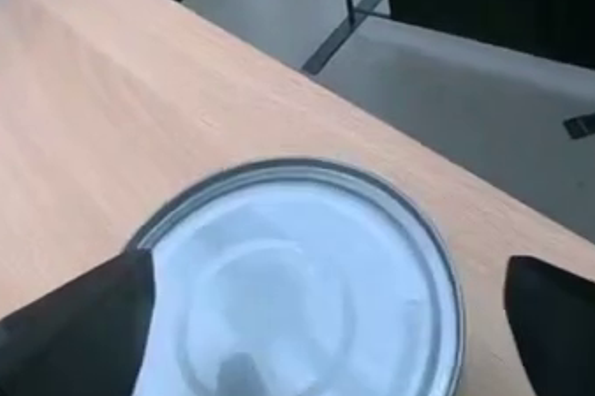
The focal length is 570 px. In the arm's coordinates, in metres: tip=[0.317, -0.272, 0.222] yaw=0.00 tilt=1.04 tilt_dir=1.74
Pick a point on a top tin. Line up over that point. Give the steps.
Top tin: pixel (289, 324)
Where the gripper would land: (355, 316)
Gap right in the image ≈ -0.015 m
Gap up in the image ≈ -0.001 m
Image right, in the arm's axes = (cos(yaw), sin(yaw)) = (cos(0.00), sin(0.00)) = (1.000, 0.000)
Image up, in the arm's axes = (-sin(yaw), cos(yaw)) = (0.000, 1.000)
Move = gap right * image right + gap up * image up = -0.015 * (1.000, 0.000) + (-0.001) * (0.000, 1.000) = (-0.015, -0.001) m
Target = tip + move = (0.317, -0.272) + (-0.015, -0.001) = (0.302, -0.273) m
Distance to move = sqrt((-0.015)^2 + (-0.001)^2) = 0.015 m
Lined up before the move (within 0.02 m)? 0.015 < 0.02, so yes
